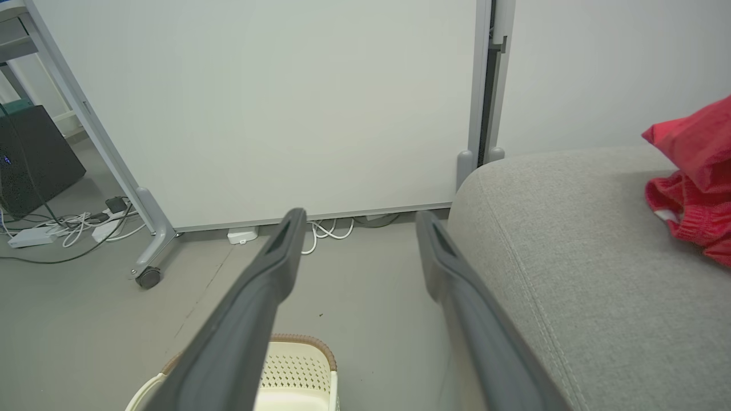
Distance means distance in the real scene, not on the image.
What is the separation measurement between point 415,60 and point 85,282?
1183 mm

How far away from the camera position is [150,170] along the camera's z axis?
0.79m

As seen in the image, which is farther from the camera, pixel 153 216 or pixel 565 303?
pixel 153 216

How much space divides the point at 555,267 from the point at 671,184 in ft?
0.45

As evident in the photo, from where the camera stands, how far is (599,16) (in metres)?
0.54

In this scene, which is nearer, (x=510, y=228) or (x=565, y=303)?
(x=565, y=303)

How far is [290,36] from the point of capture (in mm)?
589

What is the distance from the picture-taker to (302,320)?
65.3cm

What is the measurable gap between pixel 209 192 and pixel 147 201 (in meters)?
0.21

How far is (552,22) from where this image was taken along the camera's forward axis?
55.3 centimetres

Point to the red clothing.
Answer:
(694, 188)

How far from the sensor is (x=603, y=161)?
38.1cm

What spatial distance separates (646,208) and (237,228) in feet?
3.21

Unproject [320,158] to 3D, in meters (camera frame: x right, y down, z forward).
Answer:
(-0.116, -0.122, 0.750)

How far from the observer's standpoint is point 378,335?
59.4cm

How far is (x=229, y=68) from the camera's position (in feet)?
2.06

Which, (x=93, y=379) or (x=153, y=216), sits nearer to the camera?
(x=93, y=379)

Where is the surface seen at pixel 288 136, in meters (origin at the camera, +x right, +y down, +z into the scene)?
(-0.194, -0.173, 0.718)
